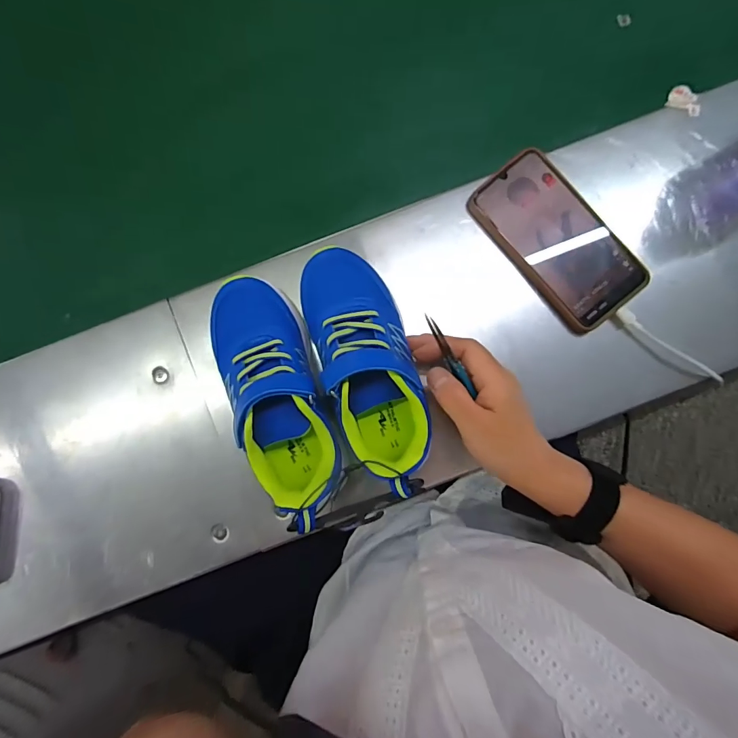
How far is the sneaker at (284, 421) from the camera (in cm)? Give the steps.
Edge pixels: (237, 277), (313, 528)
True size across the line of sight ~ 21.1 cm
Apparent size = sqrt((313 - 237)**2 + (528 - 277)**2) = 262 px
Focal length ~ 420 px
Distance from the camera = focal length * true size / apparent size = 420 * 21.1 / 262 = 33.8 cm
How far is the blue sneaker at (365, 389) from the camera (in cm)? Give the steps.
Edge pixels: (329, 247), (408, 497)
True size across the line of sight ~ 20.3 cm
Apparent size = sqrt((408 - 329)**2 + (497 - 247)**2) = 262 px
Distance from the camera = focal length * true size / apparent size = 420 * 20.3 / 262 = 32.5 cm
